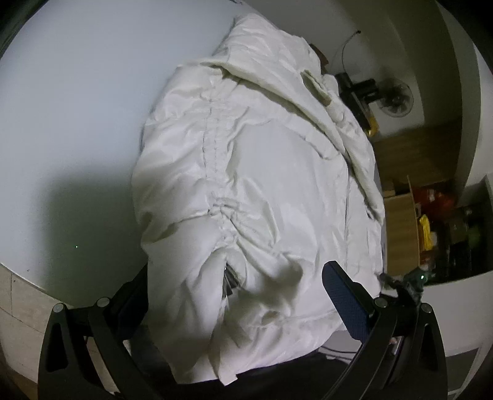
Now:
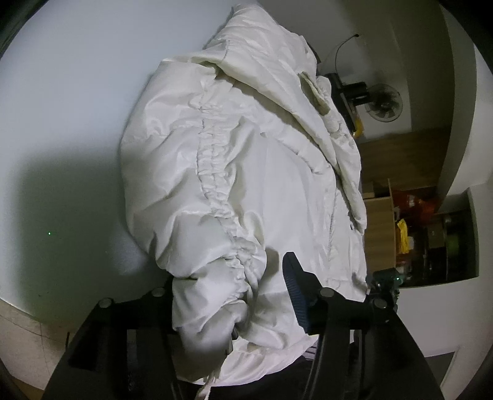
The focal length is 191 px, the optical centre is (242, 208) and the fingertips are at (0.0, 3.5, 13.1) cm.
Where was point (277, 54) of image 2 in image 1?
[277, 56]
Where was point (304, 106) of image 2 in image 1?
[304, 96]
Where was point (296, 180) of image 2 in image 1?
[300, 160]
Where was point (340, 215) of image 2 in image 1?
[355, 202]
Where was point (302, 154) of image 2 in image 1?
[309, 140]
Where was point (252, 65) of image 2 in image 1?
[251, 64]
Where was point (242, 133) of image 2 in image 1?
[246, 119]
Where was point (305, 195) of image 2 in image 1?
[314, 177]
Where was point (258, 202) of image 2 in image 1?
[259, 174]
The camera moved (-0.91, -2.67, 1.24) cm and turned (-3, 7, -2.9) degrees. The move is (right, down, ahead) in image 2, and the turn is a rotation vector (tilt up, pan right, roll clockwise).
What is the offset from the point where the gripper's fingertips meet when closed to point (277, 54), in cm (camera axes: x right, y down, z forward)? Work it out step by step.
Match in image 1: (277, 56)
Lens distortion: too large to triangulate
Depth: about 18.4 cm
Right of the camera: about 4.5 cm
Down from the camera: about -19.9 cm
Offset = (right, down, depth) - fingertips = (4.5, -19.9, 18.4) - (0.0, 3.5, 13.1) = (4.5, -23.4, 5.3) cm
Between the fingers? no
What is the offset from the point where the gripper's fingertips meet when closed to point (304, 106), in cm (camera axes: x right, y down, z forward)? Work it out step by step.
Match in image 1: (304, 96)
Lens distortion: too large to triangulate
Depth: about 16.4 cm
Right of the camera: about 6.2 cm
Down from the camera: about -10.2 cm
Offset = (right, down, depth) - fingertips = (6.2, -10.2, 16.4) - (0.0, 3.5, 13.1) = (6.2, -13.7, 3.3) cm
Between the fingers? no
